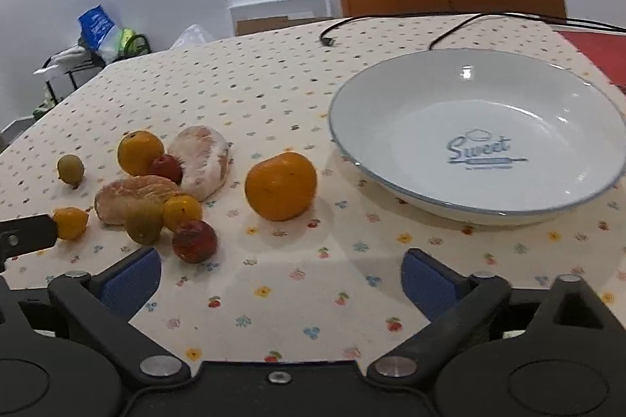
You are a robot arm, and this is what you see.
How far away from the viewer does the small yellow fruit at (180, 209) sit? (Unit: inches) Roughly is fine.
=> Around 9 in.
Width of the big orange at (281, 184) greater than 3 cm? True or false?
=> true
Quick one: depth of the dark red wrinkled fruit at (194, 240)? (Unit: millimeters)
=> Roughly 217 mm.
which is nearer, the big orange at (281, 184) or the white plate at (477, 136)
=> Closer: the big orange
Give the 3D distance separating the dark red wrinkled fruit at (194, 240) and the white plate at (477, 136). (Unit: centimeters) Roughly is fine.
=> ~20 cm
